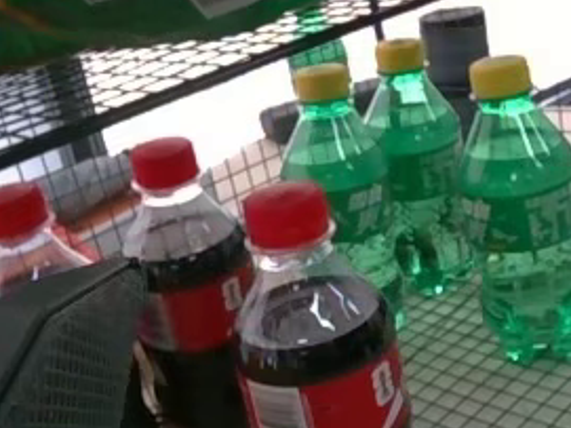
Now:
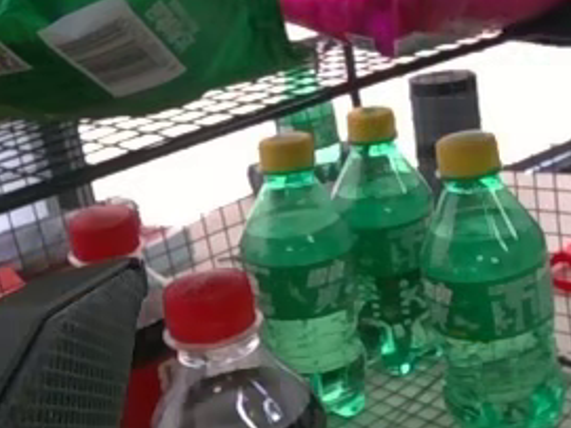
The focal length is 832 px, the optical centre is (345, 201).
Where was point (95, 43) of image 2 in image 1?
out of view
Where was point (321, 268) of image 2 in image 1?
[361, 192]
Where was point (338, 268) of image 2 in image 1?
[376, 192]
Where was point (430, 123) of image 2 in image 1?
[441, 58]
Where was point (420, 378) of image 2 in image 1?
[452, 297]
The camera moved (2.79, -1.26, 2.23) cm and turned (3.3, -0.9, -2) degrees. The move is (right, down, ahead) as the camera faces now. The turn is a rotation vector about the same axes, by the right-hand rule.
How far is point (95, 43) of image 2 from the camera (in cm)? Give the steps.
Match in image 1: out of view, so can't triangulate
Depth by eye ≈ 19.8 cm
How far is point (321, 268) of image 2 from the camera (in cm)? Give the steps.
Match in image 1: (361, 192)
Lens distortion: small
With the camera's turn undone = (361, 192) rotated by (-3.3, 0.9, 2) degrees = (374, 241)
Parallax in x = 374 − 321 = 53 px
Pixels from centre = 374 − 345 = 29 px
Depth = (focal length × move right − pixels from centre × move ahead) / parallax = (832 × 2.79 − 29 × 2.23) / 53 = (2321.28 − 64.67) / 53 = 2256.61 / 53 = 42.6 cm
